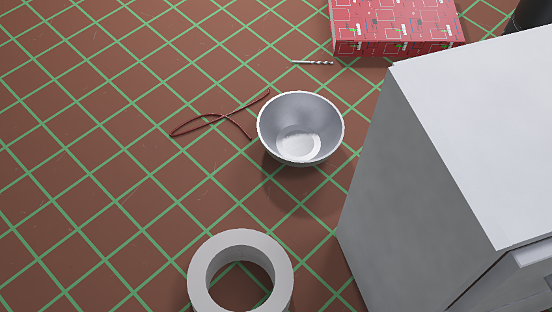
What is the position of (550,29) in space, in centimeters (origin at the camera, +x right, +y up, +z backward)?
(22.3, 10.3, -43.9)

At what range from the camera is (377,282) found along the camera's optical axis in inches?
22.25

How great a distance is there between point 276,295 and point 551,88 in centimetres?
33.5

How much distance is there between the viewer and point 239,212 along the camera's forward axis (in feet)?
2.23

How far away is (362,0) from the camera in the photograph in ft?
2.78

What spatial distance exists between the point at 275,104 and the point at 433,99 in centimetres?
35.4

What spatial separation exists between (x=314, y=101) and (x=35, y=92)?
396mm

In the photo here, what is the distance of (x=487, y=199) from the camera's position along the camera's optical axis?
35.3 centimetres

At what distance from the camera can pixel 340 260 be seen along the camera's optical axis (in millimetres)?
652

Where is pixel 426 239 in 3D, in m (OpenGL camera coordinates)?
(0.118, -0.066, -0.425)

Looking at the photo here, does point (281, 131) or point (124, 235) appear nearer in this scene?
point (124, 235)

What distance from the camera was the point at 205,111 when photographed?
76.3cm

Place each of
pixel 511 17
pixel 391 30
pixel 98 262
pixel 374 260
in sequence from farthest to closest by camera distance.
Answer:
pixel 391 30 → pixel 511 17 → pixel 98 262 → pixel 374 260

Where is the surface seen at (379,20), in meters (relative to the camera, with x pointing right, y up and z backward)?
(0.158, 0.207, -0.824)

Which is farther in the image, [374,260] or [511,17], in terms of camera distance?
[511,17]

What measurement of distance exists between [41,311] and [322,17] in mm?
584

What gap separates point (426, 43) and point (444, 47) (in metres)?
0.03

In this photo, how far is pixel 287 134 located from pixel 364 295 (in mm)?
240

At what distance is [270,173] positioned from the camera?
28.06 inches

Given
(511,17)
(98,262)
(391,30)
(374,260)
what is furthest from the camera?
(391,30)

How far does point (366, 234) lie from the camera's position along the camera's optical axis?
22.00 inches

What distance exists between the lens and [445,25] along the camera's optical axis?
82.4 cm
